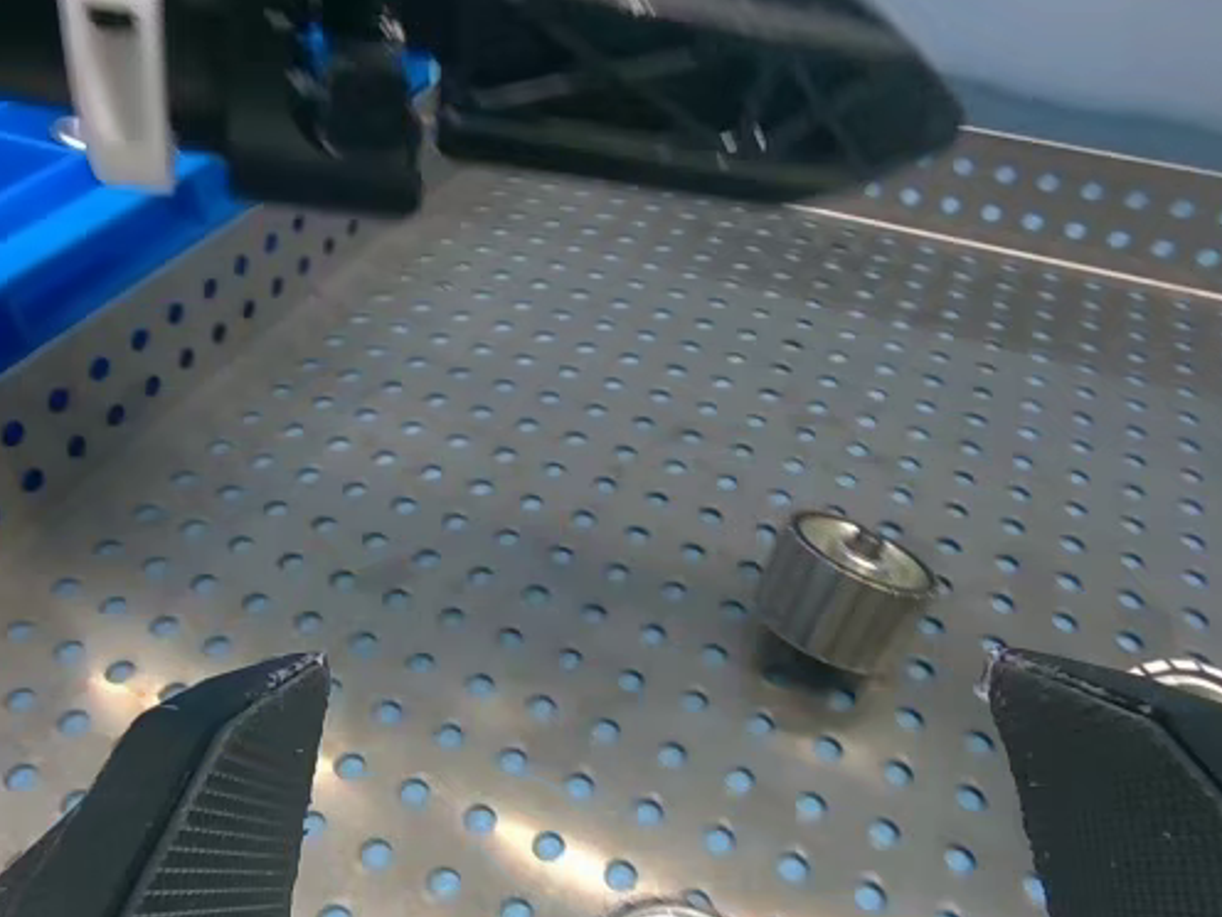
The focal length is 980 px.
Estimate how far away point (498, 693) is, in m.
0.25
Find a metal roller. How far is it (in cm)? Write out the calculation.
Location: (841, 592)
Edges: (769, 557), (905, 625)
Apparent span = √((905 − 769)² + (625 − 557)²) = 152 px
Actual span ≈ 3.7 cm
Depth = focal length × actual span ÷ apparent span = 980 × 3.7 ÷ 152 = 23.9 cm
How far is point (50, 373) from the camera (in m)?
0.26
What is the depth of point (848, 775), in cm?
23.7
